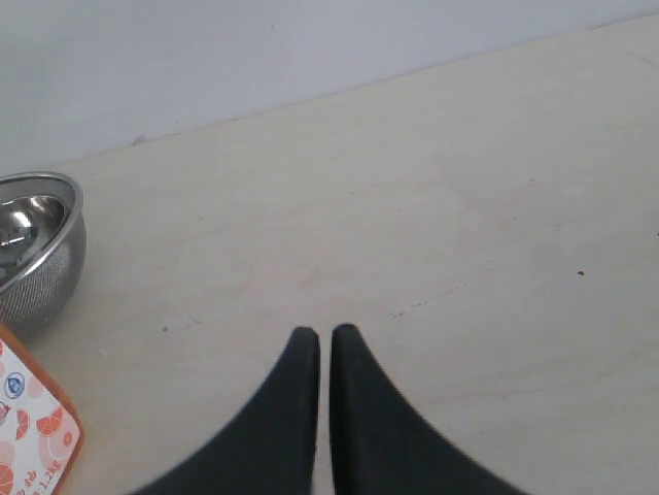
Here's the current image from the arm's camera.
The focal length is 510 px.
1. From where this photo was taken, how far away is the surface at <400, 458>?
7 centimeters
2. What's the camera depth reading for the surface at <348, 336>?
11 centimeters
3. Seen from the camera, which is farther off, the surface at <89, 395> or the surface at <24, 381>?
The surface at <89, 395>
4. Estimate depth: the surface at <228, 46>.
61 centimeters
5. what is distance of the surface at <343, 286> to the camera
37 centimeters
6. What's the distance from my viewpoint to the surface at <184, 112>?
66 centimeters
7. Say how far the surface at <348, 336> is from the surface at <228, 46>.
57 centimeters
